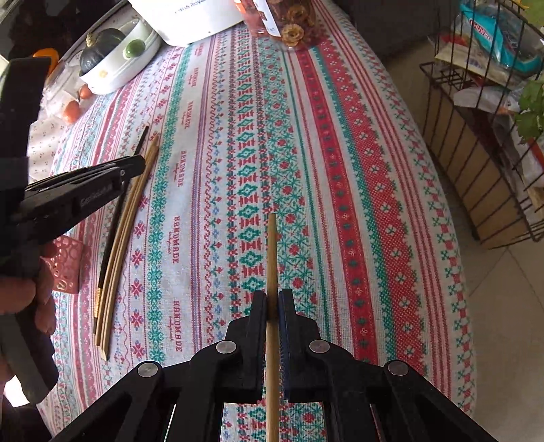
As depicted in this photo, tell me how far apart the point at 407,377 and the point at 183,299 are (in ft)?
0.548

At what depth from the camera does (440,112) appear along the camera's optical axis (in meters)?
0.301

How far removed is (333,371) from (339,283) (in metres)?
0.084

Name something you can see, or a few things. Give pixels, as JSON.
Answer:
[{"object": "single chopstick", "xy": [272, 252]}]

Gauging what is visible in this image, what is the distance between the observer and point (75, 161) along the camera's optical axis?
0.316 m

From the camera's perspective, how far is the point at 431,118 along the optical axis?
0.344m

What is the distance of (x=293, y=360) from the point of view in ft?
0.238

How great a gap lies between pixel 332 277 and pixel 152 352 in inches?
6.37

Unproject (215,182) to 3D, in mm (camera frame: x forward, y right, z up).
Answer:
(206, -49, 39)

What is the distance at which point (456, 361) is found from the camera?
10.6cm

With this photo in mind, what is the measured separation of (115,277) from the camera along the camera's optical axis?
0.687 ft

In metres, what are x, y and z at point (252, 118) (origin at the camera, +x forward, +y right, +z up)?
(0.216, -0.019, 0.102)

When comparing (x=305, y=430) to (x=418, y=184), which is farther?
(x=418, y=184)

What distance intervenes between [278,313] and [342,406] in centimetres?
6.0

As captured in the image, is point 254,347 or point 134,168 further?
point 134,168

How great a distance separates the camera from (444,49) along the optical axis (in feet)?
0.725

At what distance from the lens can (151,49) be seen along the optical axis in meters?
0.311

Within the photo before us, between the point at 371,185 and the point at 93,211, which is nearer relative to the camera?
the point at 93,211
